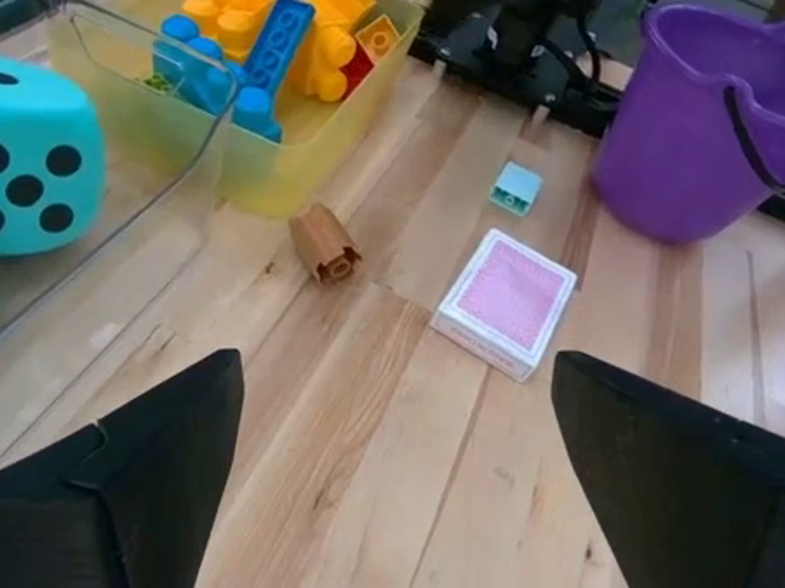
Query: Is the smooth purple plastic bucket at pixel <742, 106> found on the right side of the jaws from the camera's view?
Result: yes
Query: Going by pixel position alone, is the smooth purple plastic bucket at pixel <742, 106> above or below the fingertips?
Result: above
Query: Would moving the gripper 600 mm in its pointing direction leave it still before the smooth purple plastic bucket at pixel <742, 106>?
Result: no
